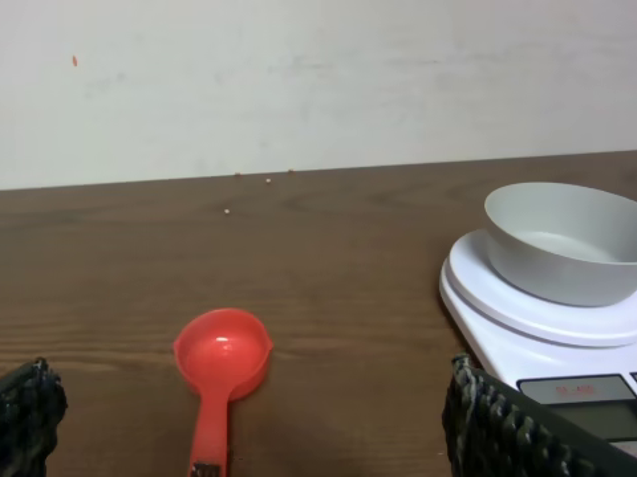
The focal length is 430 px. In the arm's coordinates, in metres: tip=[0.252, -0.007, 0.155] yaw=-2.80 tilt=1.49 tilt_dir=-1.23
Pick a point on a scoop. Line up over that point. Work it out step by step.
Scoop: pixel (222, 345)
Going straight down, the gripper lands: below the picture
Gap right in the picture ≈ -0.031 m
Gap up in the picture ≈ 0.164 m
Picture right, in the arm's axes = (cos(yaw), sin(yaw)) = (cos(-2.80), sin(-2.80)) = (-0.942, -0.335)
Picture up, in the arm's axes = (-sin(yaw), cos(yaw)) = (0.335, -0.942)
Move = gap right × picture right + gap up × picture up = -0.031 × (-0.942, -0.335) + 0.164 × (0.335, -0.942) = (0.084, -0.144) m
New position = tip + move = (0.252, -0.007) + (0.084, -0.144) = (0.336, -0.151) m
Distance to move = √(0.084² + (-0.144)²) = 0.167 m
Already lined up (within 0.02 m)? 0.167 ≥ 0.02, so no
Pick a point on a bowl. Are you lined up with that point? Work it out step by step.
Bowl: pixel (579, 245)
Going straight down, the gripper lands: below the picture
Gap right in the picture ≈ 0.259 m
Gap up in the picture ≈ 0.233 m
Picture right, in the arm's axes = (cos(yaw), sin(yaw)) = (cos(-2.80), sin(-2.80)) = (-0.942, -0.335)
Picture up, in the arm's axes = (-sin(yaw), cos(yaw)) = (0.335, -0.942)
Move = gap right × picture right + gap up × picture up = 0.259 × (-0.942, -0.335) + 0.233 × (0.335, -0.942) = (-0.166, -0.306) m
New position = tip + move = (0.252, -0.007) + (-0.166, -0.306) = (0.086, -0.313) m
Distance to move = √((-0.166)² + (-0.306)²) = 0.348 m
Lined up (within 0.02 m)? 0.348 ≥ 0.02, so no
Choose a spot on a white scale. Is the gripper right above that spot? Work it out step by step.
White scale: pixel (588, 358)
Going straight down, the gripper lands: below the picture
Gap right in the picture ≈ 0.209 m
Gap up in the picture ≈ 0.133 m
Picture right, in the arm's axes = (cos(yaw), sin(yaw)) = (cos(-2.80), sin(-2.80)) = (-0.942, -0.335)
Picture up, in the arm's axes = (-sin(yaw), cos(yaw)) = (0.335, -0.942)
Move = gap right × picture right + gap up × picture up = 0.209 × (-0.942, -0.335) + 0.133 × (0.335, -0.942) = (-0.152, -0.195) m
New position = tip + move = (0.252, -0.007) + (-0.152, -0.195) = (0.100, -0.202) m
Distance to move = √((-0.152)² + (-0.195)²) = 0.247 m
Lined up (within 0.02 m)? 0.247 ≥ 0.02, so no
